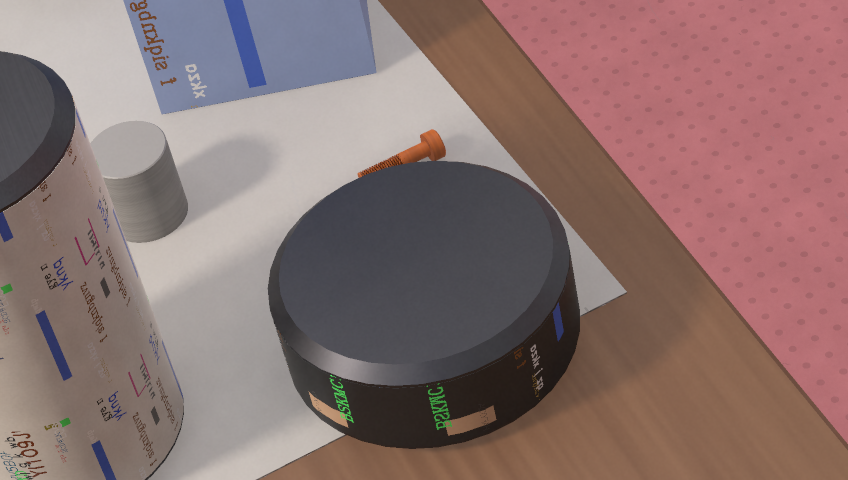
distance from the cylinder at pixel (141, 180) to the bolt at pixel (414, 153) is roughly 8.4 cm
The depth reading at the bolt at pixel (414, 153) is 68.4 cm.
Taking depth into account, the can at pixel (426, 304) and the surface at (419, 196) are 4.2 cm apart.
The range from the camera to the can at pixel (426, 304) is 60.0 cm.
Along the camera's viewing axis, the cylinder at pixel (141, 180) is 66.7 cm out.
